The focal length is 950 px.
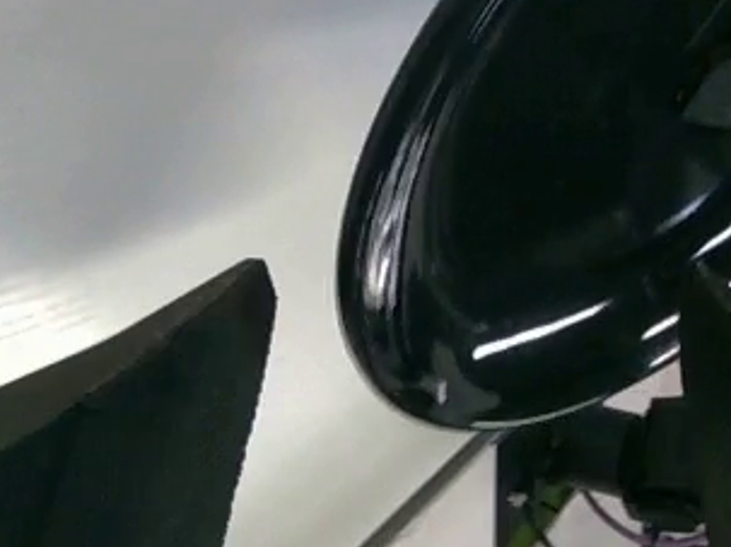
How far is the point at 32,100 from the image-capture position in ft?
0.998

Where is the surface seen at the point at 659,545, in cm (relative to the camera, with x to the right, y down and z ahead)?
(31.2, 28.9, 100.3)

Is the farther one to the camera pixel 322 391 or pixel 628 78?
pixel 322 391

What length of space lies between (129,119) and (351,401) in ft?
0.673

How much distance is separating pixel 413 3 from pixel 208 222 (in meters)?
0.172

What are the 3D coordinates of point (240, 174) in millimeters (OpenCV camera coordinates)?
(-49, -40, 389)

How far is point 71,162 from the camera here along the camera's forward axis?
320mm

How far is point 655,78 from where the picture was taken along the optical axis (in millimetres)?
171

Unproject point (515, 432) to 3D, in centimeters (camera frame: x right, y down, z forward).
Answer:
(10.2, 10.7, 64.6)

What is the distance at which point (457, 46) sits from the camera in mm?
130

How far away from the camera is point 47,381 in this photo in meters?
0.103

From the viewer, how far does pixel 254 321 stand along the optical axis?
14.4 centimetres

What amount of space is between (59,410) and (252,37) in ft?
1.006

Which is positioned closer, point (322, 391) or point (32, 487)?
point (32, 487)

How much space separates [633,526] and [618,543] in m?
0.025

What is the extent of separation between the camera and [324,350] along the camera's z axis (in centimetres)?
45.9

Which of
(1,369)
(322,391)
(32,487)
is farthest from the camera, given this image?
(322,391)

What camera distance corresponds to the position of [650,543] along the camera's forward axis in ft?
3.246

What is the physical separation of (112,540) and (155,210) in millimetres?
266

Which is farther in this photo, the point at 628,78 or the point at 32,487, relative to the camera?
the point at 628,78

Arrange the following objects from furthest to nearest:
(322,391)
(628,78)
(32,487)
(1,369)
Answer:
(322,391) → (1,369) → (628,78) → (32,487)

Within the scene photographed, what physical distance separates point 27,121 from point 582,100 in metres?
0.198

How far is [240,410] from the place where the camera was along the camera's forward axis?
0.459ft
